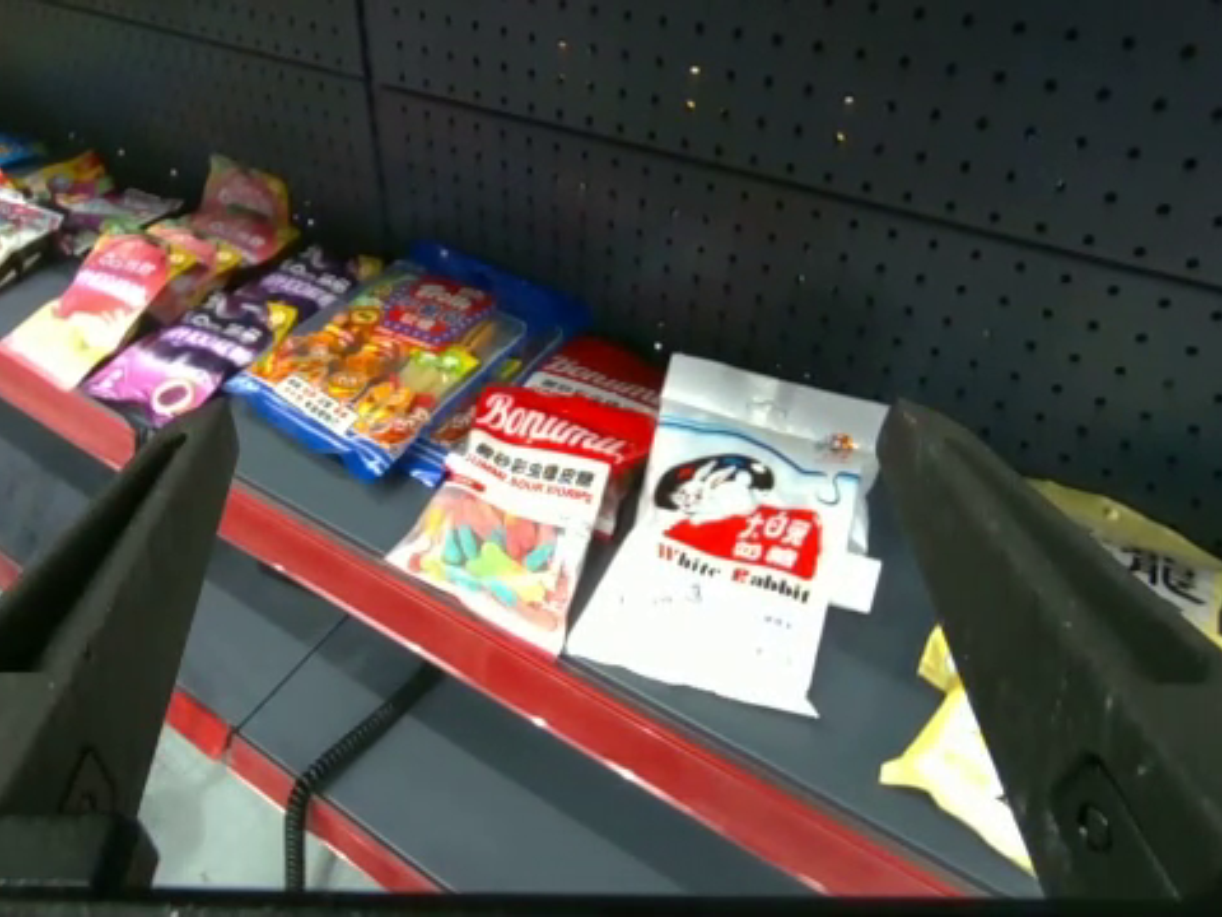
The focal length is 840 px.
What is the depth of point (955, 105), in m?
0.477
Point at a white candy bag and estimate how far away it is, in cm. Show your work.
Position in the image: (703, 615)
Edges: (639, 506), (850, 564)
Size in pixels = sqrt((850 - 639)^2 + (564 - 506)^2) = 219 px
Actual size: about 12.7 cm
Distance = focal length * actual size / size in pixels = 840 * 12.7 / 219 = 48.7 cm
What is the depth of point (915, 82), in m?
0.482
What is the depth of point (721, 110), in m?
0.553
